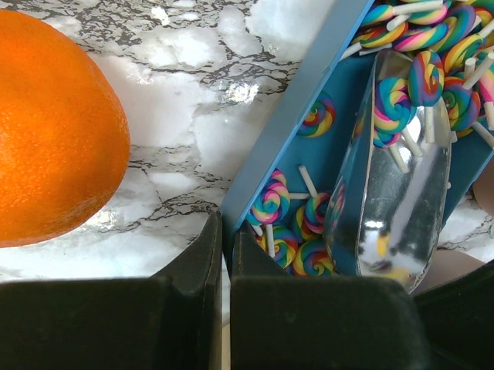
Q1. Check whether the orange at column 65, row 142 lies right of the TCP.
A. No
B. Yes
A1. A

Q2. left/right distance from the fingertips to the blue tray at column 279, row 148
I need it in millimetres.
A2. right 18 millimeters

Q3. How far is it, along the gripper's heading, from the fingertips to the blue tray at column 279, row 148, in millimetres?
A3. 8 millimeters

